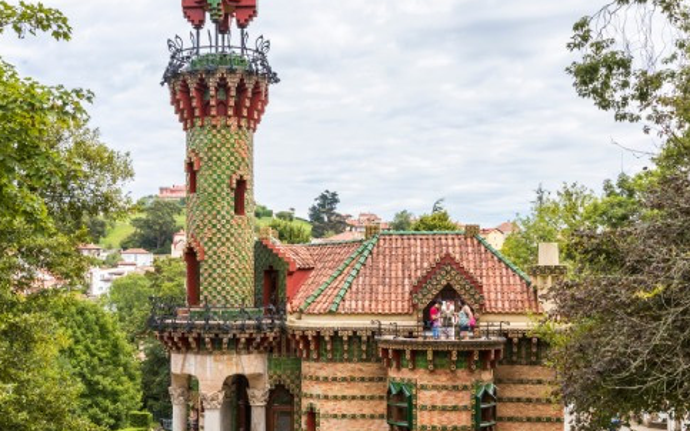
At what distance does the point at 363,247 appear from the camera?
30219 millimetres

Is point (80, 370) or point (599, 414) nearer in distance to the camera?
point (599, 414)

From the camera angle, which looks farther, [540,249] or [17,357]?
[540,249]

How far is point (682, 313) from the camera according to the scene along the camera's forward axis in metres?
16.5

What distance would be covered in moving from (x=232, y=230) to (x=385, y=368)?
675cm

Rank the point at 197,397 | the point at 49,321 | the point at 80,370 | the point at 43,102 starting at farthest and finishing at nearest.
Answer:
1. the point at 80,370
2. the point at 197,397
3. the point at 49,321
4. the point at 43,102

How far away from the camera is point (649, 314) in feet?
56.2

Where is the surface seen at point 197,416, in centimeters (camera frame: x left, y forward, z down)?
(565, 3445, 770)

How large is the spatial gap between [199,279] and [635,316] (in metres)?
16.5

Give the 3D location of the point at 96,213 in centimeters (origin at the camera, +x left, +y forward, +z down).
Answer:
(631, 2290, -6)

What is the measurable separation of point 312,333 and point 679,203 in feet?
44.2

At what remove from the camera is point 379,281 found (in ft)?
94.4

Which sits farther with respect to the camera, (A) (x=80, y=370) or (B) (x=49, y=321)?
(A) (x=80, y=370)

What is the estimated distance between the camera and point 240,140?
30182mm

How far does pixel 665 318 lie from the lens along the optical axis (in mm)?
16168

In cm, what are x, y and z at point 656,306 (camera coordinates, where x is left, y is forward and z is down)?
(-574, 1712, 169)

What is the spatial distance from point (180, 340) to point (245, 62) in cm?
937

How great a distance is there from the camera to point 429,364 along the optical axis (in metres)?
26.2

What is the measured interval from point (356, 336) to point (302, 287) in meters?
3.16

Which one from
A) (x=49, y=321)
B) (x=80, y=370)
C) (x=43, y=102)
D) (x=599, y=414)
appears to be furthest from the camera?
(x=80, y=370)

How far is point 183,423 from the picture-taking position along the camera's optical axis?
29932mm

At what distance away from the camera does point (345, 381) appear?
91.6 ft

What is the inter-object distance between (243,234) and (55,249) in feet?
20.7
